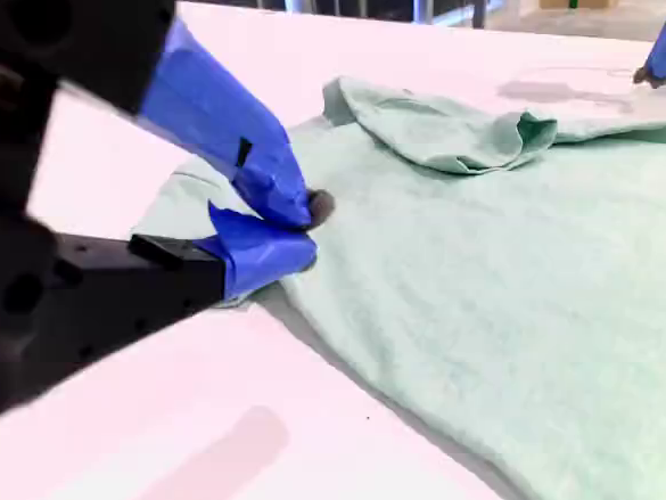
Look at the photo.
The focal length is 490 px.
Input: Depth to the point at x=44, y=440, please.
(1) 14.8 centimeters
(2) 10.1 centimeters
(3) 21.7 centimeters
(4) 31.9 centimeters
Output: 1
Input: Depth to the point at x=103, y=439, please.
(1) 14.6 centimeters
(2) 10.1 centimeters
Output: 1
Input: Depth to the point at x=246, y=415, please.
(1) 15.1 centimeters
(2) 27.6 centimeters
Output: 1
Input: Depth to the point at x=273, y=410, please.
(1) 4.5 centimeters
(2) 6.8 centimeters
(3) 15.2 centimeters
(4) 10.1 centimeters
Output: 3
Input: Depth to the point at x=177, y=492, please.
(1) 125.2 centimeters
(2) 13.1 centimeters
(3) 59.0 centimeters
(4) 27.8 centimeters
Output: 2
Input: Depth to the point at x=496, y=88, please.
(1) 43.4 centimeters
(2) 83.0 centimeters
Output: 1
